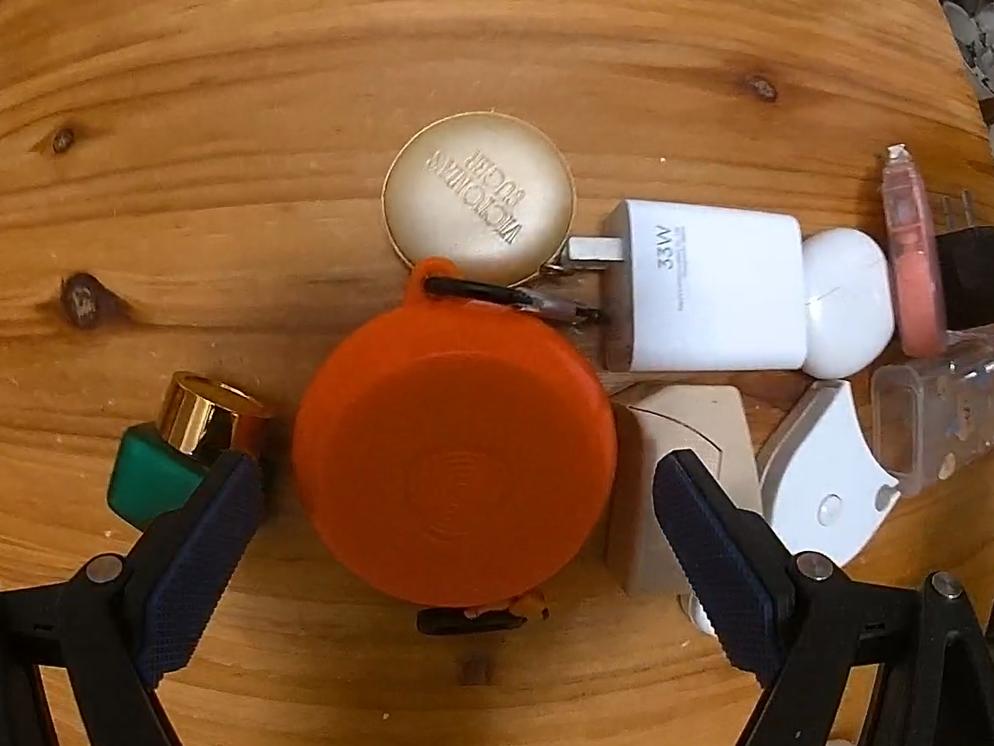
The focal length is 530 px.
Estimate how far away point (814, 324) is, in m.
0.130
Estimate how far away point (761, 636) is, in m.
0.061
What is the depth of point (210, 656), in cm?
14.0
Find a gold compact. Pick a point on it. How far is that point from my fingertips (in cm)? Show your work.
Where the fingertips would meet: at (453, 450), depth ≈ 13.1 cm
Gold compact: at (478, 192), depth ≈ 13.7 cm
Forward = object depth − fingertip depth = 13.7 − 13.1 = 0.6 cm
Right of the fingertips ≈ 0.6 cm
Down from the fingertips ≈ -6.6 cm
Straight-line distance = √(forward² + right² + down²) = √(0.6² + 0.6² + (-6.6)²) = 6.7 cm
